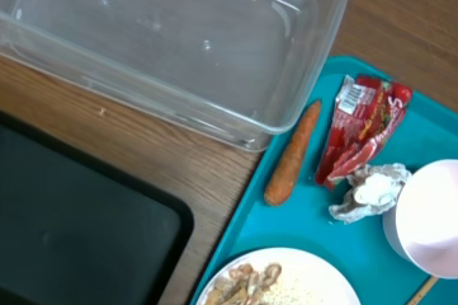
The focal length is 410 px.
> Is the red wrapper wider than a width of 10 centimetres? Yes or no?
No
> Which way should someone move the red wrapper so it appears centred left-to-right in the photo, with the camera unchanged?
left
